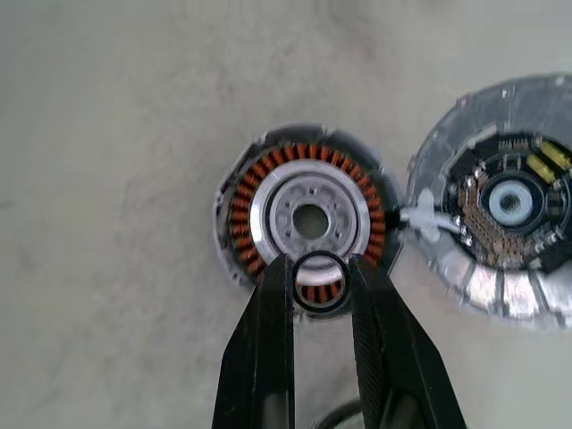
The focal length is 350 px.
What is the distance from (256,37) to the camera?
0.202 m

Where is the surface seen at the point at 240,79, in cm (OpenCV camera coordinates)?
(-2.3, -7.5, 19.4)

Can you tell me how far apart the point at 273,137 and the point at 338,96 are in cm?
6.2

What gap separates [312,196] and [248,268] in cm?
4.3

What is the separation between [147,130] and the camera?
0.174m

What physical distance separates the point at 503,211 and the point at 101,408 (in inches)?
7.35

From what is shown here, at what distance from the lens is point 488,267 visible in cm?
13.6

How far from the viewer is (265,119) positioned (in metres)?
0.191

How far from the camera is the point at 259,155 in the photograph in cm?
16.3

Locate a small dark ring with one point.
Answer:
[319,284]

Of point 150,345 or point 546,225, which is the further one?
point 150,345

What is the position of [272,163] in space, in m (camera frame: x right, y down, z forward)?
(-0.004, -0.023, 0.161)

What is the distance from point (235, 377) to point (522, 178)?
0.130 metres

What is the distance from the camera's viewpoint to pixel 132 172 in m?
0.167

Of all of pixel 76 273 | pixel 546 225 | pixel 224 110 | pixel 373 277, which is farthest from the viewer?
pixel 224 110

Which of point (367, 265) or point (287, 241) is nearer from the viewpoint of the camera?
point (367, 265)

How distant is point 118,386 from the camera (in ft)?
0.504

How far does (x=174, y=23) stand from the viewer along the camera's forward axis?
0.193 meters
